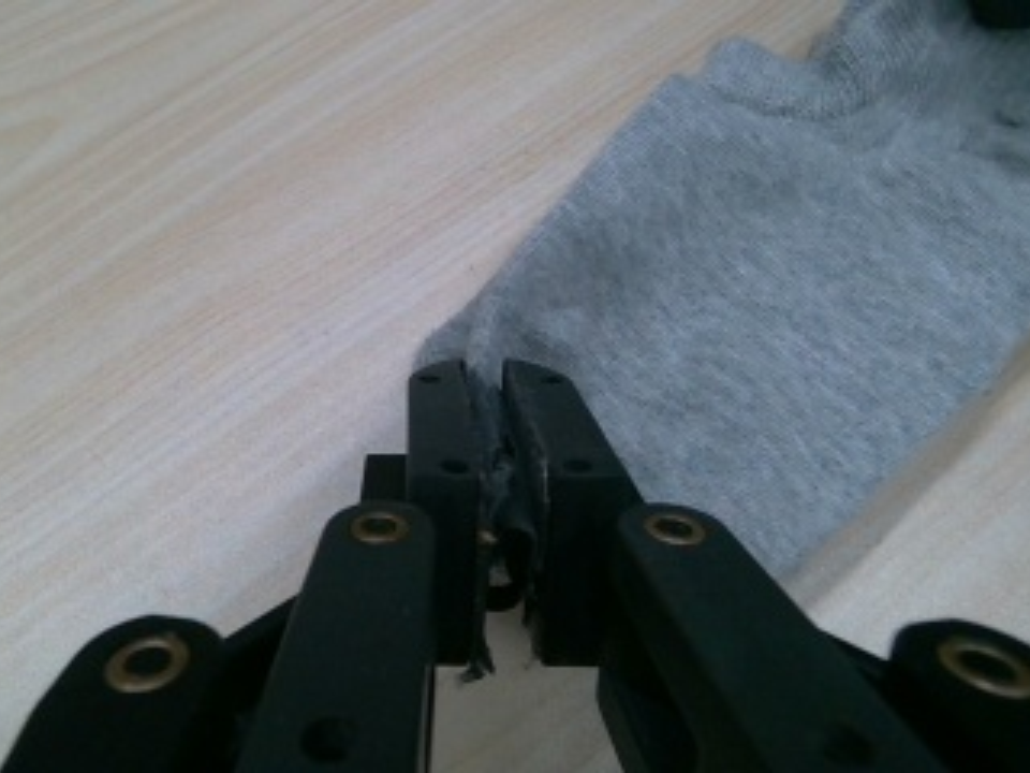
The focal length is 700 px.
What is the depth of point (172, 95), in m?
0.181
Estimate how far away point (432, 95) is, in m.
0.176
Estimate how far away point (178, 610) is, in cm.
12.3
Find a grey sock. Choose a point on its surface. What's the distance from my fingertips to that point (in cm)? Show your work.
Where the fingertips would meet: pixel (484, 433), depth ≈ 11.4 cm
Grey sock: pixel (786, 275), depth ≈ 13.2 cm
Ahead = object depth − fingertip depth = 13.2 − 11.4 = 1.8 cm
Right of the fingertips ≈ 5.9 cm
Down from the fingertips ≈ -2.9 cm
Distance = √(ahead² + right² + down²) = √(1.8² + 5.9² + (-2.9)²) = 6.8 cm
